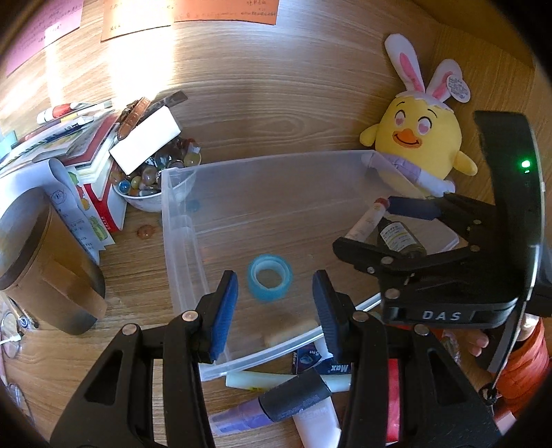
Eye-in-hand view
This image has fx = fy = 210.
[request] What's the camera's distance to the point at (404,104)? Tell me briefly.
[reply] About 25 cm from the camera.
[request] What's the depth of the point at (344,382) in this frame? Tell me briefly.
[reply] 12 cm.
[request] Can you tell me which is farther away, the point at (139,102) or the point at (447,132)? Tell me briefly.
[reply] The point at (447,132) is further away.
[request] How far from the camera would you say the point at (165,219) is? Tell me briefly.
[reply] About 13 cm.
